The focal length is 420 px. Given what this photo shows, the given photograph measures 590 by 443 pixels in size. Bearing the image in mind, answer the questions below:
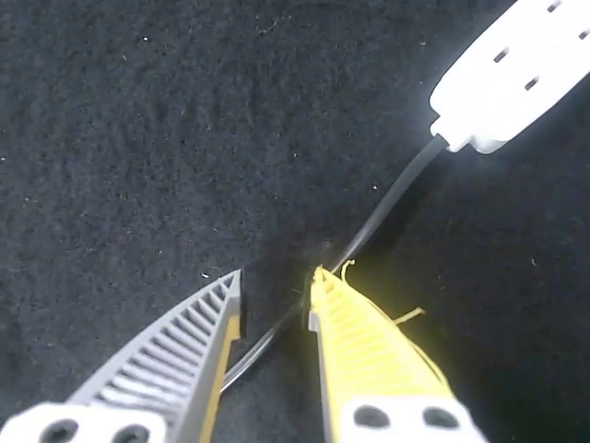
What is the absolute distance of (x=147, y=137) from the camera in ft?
0.508

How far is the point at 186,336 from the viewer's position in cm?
9.5

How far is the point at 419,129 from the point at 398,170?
15 mm

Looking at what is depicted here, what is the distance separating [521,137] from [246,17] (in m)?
0.105

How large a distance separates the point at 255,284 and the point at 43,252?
7.9cm

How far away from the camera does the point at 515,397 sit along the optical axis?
12.5 cm

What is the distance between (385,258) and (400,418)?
0.068m

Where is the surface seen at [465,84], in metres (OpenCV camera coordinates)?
(0.055, -0.040, 0.129)

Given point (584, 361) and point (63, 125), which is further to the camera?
point (63, 125)

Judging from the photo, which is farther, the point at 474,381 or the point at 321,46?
the point at 321,46

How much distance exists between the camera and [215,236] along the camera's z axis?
146mm

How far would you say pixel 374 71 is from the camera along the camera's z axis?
0.481 ft

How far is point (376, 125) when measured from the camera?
5.66 inches

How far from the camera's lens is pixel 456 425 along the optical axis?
7.2cm

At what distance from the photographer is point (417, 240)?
13.6cm

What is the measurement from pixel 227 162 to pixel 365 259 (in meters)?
0.059

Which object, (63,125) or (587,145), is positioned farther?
(63,125)

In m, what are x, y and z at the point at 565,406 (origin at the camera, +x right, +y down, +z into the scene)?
(0.082, 0.056, 0.122)

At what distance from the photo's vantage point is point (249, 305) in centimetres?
14.0

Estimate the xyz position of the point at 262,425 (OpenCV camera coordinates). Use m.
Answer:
(-0.007, 0.067, 0.135)
